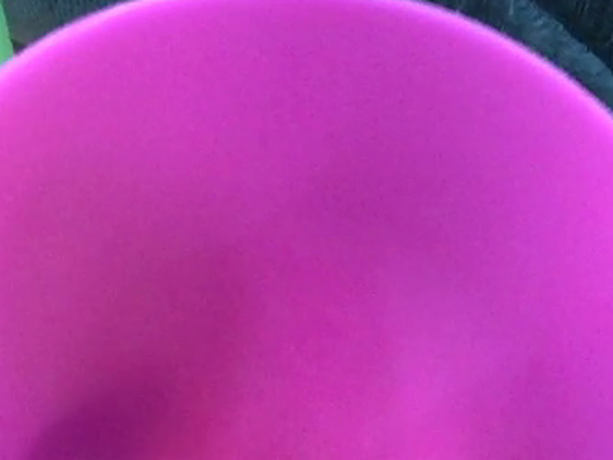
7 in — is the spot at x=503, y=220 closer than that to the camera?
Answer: yes
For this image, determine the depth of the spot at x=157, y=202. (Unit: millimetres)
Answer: approximately 102 mm
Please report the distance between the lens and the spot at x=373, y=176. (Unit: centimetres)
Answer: approximately 10.4 cm
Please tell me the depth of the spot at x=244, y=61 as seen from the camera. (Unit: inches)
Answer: approximately 3.6 in
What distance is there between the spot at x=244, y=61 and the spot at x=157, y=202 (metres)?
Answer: approximately 0.024 m
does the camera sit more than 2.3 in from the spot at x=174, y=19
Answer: yes
